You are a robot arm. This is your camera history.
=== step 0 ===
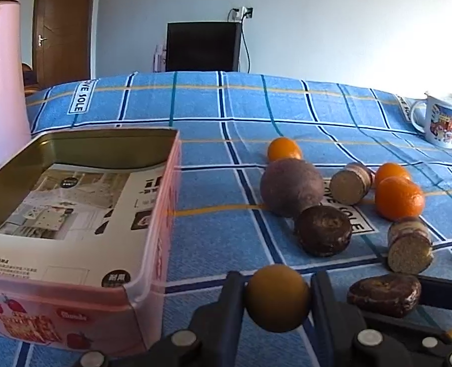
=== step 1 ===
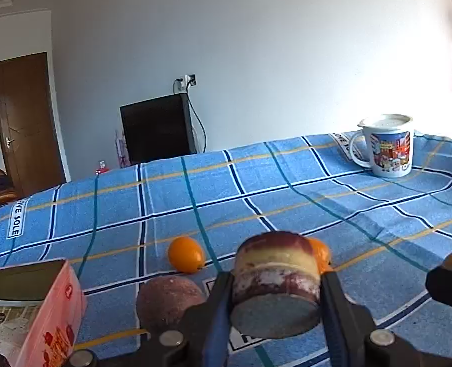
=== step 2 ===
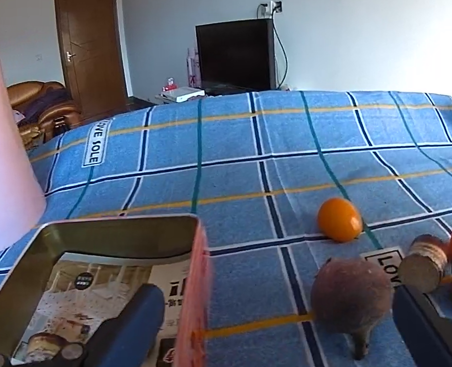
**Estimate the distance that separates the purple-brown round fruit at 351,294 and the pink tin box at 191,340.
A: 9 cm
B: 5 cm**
A: 9 cm

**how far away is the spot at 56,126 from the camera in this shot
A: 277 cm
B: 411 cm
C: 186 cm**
A: 277 cm

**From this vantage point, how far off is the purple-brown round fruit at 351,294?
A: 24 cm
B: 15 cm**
B: 15 cm

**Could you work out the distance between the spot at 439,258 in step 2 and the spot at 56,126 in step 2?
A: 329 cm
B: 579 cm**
A: 329 cm

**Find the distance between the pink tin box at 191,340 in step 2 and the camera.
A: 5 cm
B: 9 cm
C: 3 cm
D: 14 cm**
D: 14 cm

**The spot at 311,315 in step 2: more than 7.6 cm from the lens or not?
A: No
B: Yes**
B: Yes

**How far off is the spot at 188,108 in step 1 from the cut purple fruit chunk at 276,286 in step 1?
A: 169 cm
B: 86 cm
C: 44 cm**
A: 169 cm

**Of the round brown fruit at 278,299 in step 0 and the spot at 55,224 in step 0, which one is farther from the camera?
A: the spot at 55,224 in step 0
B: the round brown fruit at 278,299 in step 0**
A: the spot at 55,224 in step 0

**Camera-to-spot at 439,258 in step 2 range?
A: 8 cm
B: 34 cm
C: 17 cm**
C: 17 cm

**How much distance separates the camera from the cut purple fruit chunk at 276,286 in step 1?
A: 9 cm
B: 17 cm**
A: 9 cm

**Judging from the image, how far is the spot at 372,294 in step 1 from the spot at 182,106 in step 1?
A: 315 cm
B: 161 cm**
B: 161 cm

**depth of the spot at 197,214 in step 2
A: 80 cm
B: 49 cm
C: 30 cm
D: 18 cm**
C: 30 cm

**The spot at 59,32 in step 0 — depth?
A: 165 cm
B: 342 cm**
B: 342 cm

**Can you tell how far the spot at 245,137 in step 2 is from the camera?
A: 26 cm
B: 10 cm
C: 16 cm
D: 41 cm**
D: 41 cm

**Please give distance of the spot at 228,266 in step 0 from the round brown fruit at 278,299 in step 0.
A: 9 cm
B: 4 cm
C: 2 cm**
A: 9 cm

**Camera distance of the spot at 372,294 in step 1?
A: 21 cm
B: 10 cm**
A: 21 cm

